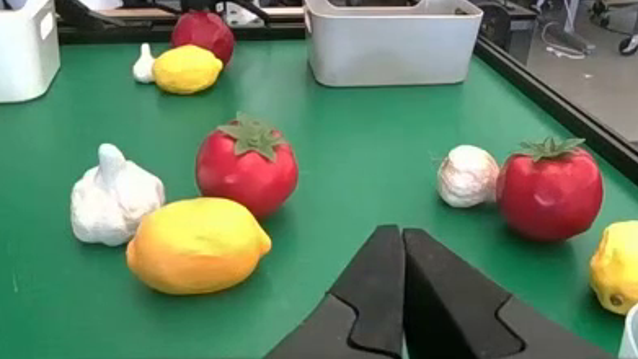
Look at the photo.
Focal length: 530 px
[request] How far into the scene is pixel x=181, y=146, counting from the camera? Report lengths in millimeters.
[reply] 468 mm
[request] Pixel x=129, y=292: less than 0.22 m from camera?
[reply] no
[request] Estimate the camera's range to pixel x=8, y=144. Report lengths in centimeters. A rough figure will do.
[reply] 46 cm
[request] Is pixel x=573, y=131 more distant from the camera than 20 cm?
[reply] yes
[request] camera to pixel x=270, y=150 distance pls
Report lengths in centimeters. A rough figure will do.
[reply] 35 cm
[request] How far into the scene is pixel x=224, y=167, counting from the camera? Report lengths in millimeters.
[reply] 346 mm
